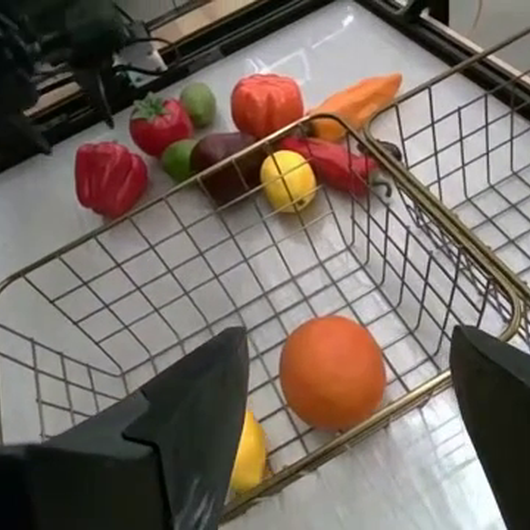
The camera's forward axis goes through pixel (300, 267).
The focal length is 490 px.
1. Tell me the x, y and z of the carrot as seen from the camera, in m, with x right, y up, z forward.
(0.050, 0.175, 0.514)
